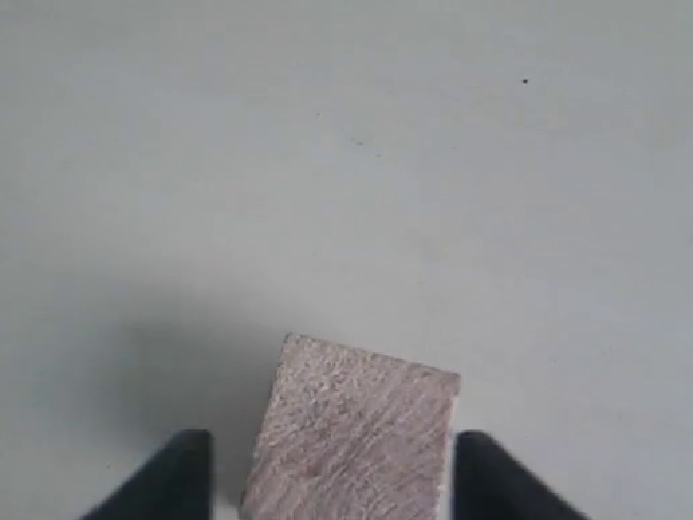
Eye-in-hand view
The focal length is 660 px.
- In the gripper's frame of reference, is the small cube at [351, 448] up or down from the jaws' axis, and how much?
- 21 millimeters down.
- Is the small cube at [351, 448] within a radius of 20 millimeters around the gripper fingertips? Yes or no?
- No.
